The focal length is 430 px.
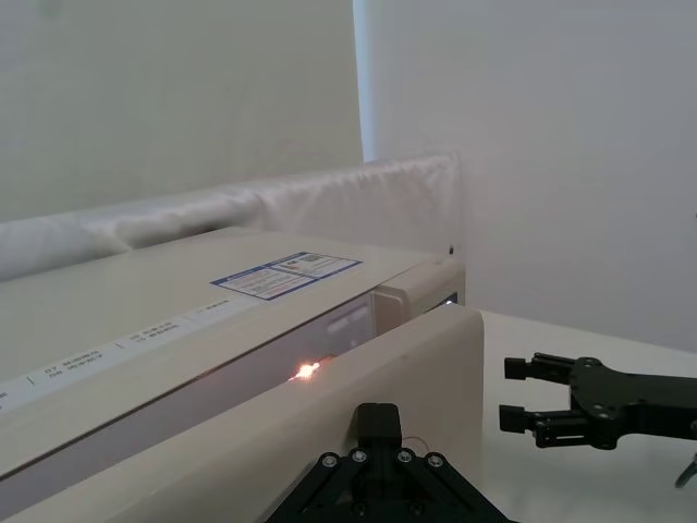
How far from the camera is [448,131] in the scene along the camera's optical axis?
87.2 centimetres

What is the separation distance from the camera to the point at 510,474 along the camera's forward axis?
433 mm

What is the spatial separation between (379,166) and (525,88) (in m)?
0.306

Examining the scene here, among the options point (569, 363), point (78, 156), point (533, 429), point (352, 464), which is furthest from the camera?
point (78, 156)

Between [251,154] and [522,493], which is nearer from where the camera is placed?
[522,493]

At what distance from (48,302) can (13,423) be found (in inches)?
6.25

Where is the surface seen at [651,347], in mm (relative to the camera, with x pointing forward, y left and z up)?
(654, -457, -131)

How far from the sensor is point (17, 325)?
0.821 ft

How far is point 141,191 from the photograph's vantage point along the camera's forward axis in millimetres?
543

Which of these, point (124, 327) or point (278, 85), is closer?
point (124, 327)

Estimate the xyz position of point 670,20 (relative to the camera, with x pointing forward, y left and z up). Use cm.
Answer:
(64.9, -48.1, 36.5)

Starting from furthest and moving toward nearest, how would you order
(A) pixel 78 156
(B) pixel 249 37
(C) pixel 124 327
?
(B) pixel 249 37
(A) pixel 78 156
(C) pixel 124 327

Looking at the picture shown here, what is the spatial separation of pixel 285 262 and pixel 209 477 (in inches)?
8.28

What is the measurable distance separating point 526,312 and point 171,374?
0.840m

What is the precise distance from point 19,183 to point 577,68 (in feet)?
2.684

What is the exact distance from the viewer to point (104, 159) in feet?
1.650

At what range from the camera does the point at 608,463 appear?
0.439m

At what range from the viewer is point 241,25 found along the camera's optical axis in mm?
638

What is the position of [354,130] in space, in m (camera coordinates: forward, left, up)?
(0.897, -0.004, 0.272)

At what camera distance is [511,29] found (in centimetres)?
76.2

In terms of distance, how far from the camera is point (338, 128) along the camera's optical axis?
2.791 ft

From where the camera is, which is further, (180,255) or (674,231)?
(674,231)

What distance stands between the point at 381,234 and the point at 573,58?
0.442 metres
